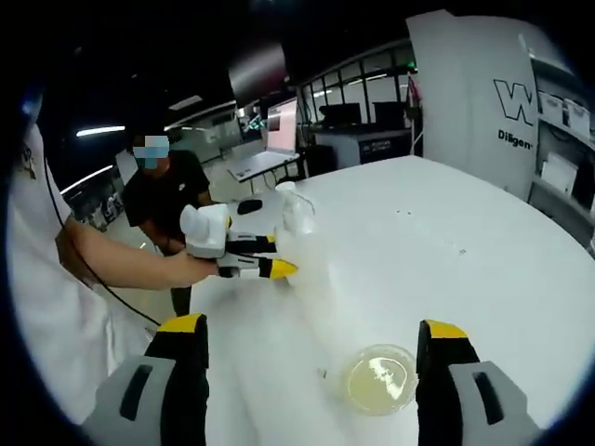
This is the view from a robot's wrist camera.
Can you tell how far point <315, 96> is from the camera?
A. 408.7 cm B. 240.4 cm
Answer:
A
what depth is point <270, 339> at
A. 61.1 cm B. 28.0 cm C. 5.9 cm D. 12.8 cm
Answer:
B
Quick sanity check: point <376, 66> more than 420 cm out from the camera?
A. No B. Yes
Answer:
A
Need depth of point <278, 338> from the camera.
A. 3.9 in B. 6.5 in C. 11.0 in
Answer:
C
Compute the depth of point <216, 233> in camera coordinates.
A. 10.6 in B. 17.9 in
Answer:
A
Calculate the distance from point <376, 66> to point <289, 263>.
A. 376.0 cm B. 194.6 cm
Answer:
A
